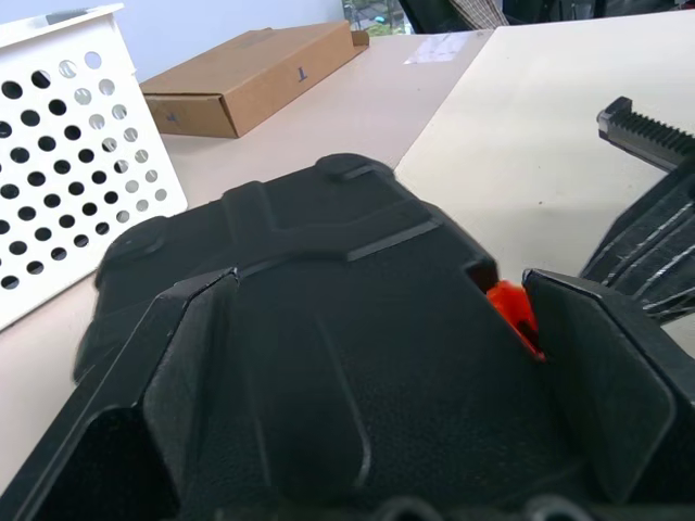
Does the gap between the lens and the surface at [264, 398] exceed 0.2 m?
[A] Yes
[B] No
[B] No
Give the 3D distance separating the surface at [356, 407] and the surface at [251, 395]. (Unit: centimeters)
2.3 cm
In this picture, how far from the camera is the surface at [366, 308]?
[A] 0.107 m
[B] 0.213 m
[A] 0.107 m
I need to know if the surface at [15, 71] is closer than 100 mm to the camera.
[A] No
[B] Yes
[A] No
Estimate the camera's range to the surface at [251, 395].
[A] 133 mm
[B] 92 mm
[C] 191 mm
[B] 92 mm
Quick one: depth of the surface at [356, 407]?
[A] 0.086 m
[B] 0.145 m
[A] 0.086 m
